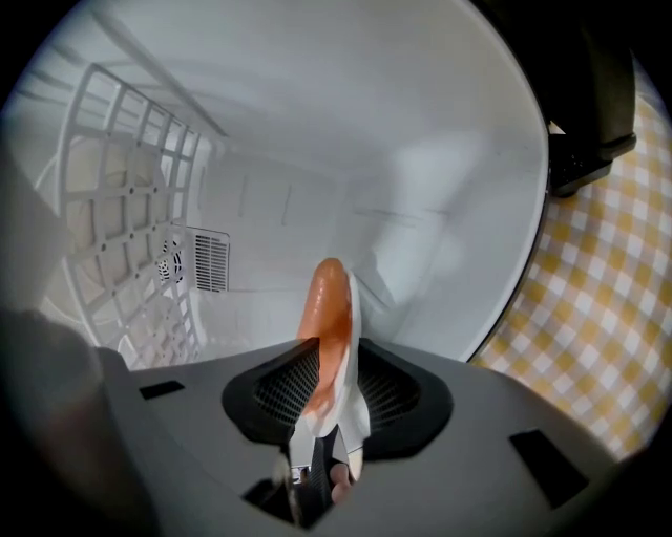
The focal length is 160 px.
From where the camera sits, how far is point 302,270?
206 millimetres

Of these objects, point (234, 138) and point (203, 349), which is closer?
point (234, 138)

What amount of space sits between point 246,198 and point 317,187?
0.083 m

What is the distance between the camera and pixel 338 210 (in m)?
0.186

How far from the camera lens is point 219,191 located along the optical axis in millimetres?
147

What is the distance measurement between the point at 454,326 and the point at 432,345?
0.016 meters

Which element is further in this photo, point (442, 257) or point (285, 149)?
point (285, 149)

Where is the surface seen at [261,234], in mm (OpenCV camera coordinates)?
(-89, -35, 178)

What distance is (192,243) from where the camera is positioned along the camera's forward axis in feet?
0.516

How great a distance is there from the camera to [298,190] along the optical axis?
0.170m

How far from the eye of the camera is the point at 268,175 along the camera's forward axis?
0.155 m

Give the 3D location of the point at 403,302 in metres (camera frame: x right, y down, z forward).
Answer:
(0.039, 0.023, 0.087)

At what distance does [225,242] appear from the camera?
169 millimetres

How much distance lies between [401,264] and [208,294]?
241 mm

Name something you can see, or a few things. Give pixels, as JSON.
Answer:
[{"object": "sausage", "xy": [328, 308]}, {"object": "plate", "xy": [353, 403]}]

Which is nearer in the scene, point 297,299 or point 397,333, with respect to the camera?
point 397,333

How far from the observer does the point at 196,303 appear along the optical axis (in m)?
0.184

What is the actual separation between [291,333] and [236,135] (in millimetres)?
271
